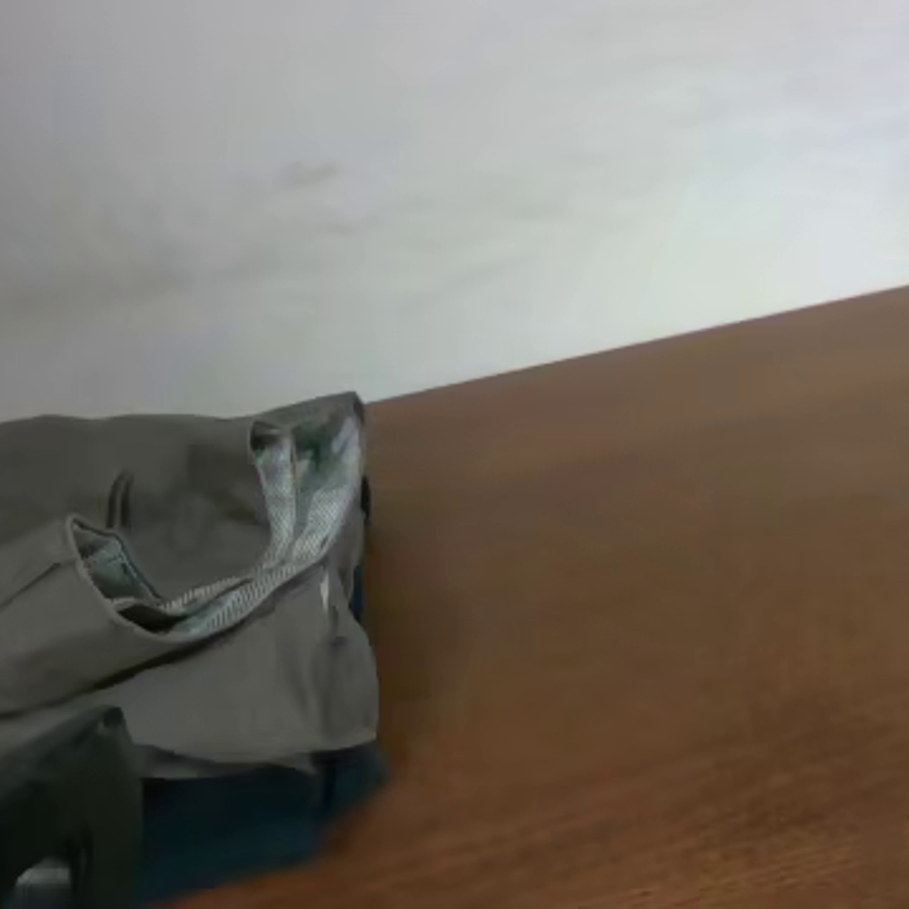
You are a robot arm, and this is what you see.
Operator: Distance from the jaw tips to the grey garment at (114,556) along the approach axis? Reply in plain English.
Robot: Still 16.5 cm.
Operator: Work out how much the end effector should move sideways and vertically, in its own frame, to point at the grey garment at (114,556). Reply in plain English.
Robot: It's 14.6 cm to the left and 8.2 cm down.
